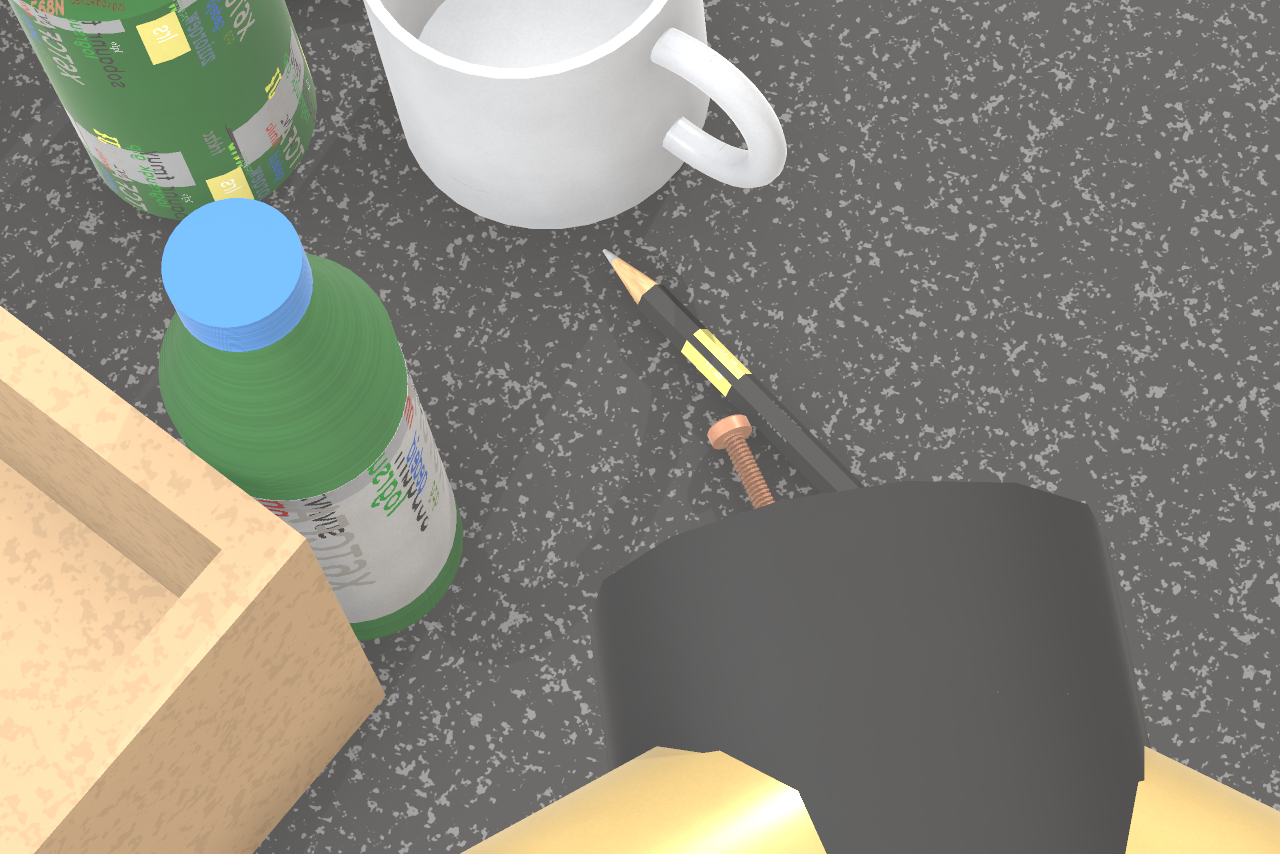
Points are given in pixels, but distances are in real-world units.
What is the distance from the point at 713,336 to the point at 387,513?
12.6cm

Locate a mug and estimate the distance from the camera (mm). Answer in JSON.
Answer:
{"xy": [568, 111], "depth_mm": 777}

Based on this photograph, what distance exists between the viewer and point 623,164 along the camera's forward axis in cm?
81.5

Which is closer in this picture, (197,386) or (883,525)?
(883,525)

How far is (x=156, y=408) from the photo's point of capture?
32.56 inches

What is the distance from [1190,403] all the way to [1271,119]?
87 millimetres

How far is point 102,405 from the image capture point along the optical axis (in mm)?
697

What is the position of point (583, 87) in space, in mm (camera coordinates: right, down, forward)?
(-14, -85, 769)

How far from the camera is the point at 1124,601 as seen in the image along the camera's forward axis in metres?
0.79

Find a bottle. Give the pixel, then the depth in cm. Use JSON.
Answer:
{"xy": [308, 408], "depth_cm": 67.4}

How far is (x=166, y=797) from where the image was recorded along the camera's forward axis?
2.313ft

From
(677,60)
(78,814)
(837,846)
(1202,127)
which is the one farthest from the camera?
(1202,127)

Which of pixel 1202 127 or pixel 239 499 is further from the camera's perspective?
pixel 1202 127

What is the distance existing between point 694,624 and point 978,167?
30.3cm

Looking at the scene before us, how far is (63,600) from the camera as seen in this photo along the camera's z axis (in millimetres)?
805

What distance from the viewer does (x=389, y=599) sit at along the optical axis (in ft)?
2.54

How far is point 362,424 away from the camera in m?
0.69

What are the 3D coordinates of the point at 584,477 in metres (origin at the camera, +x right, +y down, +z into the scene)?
(-0.015, 0.013, 0.811)

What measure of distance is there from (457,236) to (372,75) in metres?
0.06
